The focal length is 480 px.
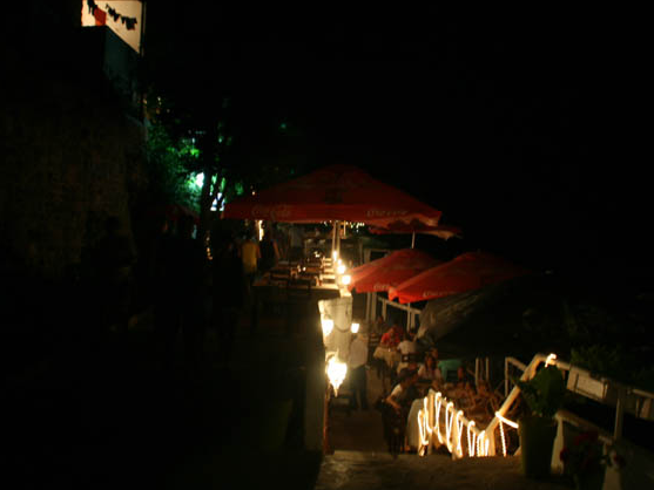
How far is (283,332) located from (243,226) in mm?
20662

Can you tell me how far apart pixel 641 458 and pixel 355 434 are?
7.28 meters

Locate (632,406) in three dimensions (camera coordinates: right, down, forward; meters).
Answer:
(2.54, 1.35, 4.10)

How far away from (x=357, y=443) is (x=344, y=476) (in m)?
6.07

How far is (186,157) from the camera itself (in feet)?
68.6

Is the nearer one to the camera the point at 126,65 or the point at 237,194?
the point at 126,65

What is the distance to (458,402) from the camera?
29.7 ft

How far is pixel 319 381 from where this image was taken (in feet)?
16.4

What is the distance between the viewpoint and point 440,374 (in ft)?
34.8

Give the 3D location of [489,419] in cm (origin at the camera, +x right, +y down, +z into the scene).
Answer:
(283, 305, 852)

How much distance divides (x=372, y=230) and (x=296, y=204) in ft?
40.9

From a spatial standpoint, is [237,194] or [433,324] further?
[237,194]

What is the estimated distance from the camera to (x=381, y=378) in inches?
563

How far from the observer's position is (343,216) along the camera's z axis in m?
6.59

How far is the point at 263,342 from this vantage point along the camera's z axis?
309 inches

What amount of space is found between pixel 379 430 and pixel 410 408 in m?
1.10

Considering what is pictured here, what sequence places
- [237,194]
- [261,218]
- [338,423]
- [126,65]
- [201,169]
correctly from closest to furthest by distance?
[261,218]
[338,423]
[126,65]
[201,169]
[237,194]

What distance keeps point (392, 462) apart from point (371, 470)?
0.36 metres

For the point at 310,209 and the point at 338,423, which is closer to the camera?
the point at 310,209

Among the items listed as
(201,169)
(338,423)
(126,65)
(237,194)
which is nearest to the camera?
(338,423)

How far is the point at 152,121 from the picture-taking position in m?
19.6

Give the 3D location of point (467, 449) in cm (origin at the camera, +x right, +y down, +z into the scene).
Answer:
(218, 318, 756)

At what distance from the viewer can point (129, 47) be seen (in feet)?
51.9
